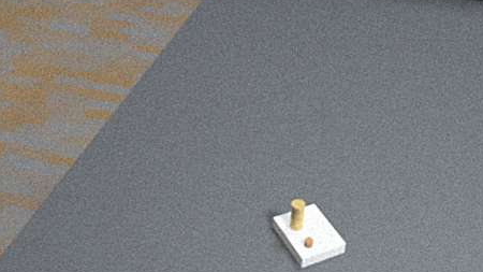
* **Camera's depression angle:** 38 deg
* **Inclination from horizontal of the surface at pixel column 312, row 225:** 0 deg
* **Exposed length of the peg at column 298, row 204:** 3.9 cm
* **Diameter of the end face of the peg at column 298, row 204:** 1.7 cm
